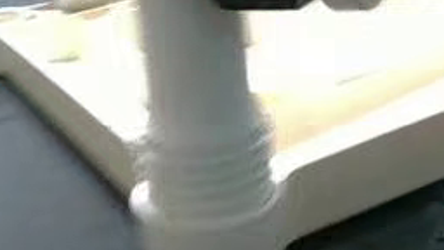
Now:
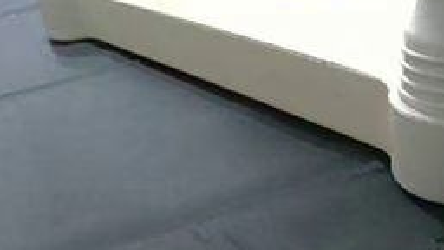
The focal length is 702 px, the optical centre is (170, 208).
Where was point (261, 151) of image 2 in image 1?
hidden
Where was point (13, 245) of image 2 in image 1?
out of view
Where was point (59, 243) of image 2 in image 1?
out of view
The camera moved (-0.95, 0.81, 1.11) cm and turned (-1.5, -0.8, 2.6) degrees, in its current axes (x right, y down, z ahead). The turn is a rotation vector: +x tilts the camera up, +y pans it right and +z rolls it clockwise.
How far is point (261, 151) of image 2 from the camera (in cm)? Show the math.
In image 1: hidden, so can't triangulate
Depth by eye ~ 30.9 cm
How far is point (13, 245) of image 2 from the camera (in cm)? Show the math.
In image 1: out of view, so can't triangulate
Depth by eye ~ 27.8 cm
